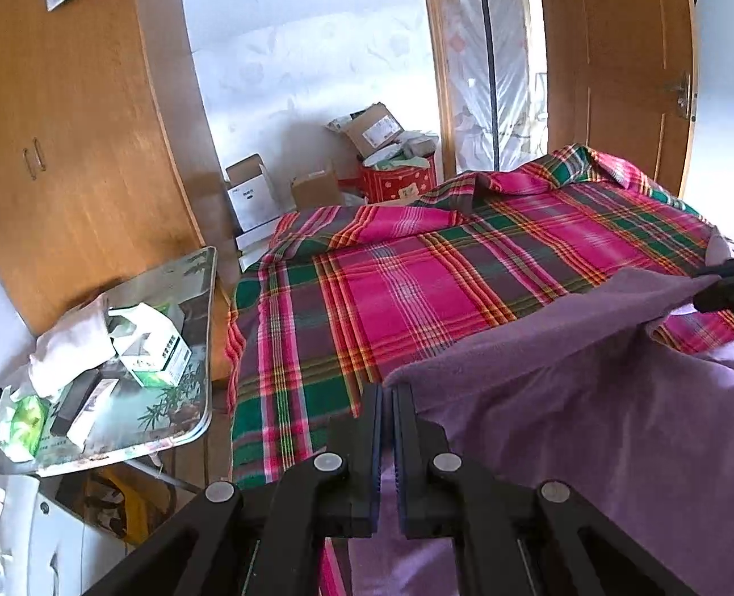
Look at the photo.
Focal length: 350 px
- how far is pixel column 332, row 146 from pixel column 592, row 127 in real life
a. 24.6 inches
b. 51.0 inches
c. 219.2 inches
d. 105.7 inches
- b. 51.0 inches
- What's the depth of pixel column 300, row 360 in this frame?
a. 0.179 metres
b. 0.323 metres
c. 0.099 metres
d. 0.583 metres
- b. 0.323 metres
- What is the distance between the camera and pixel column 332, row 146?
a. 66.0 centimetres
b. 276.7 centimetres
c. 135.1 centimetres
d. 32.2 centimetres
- c. 135.1 centimetres
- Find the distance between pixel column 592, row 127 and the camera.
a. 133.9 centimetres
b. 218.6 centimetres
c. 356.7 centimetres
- a. 133.9 centimetres
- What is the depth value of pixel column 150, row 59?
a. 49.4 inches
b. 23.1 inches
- b. 23.1 inches
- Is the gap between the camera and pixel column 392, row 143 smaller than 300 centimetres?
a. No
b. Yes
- b. Yes
